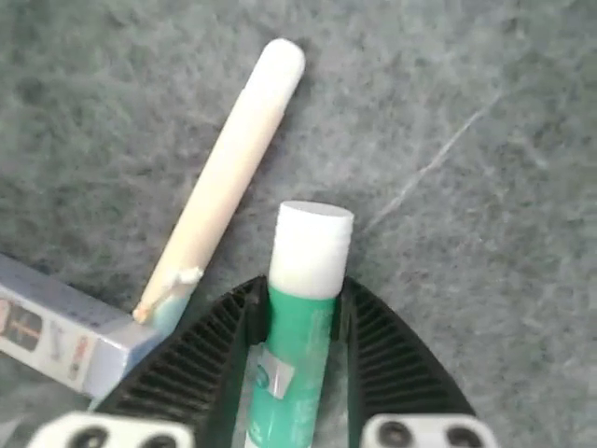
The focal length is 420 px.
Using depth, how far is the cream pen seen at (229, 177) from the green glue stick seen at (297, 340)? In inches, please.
~1.8 in

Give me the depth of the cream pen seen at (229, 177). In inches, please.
~4.4 in

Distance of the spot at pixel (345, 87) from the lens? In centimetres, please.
~11.6 cm

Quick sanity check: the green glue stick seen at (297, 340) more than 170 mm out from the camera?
nope

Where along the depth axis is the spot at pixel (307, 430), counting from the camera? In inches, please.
~4.7 in

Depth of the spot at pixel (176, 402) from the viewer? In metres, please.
~0.082 m

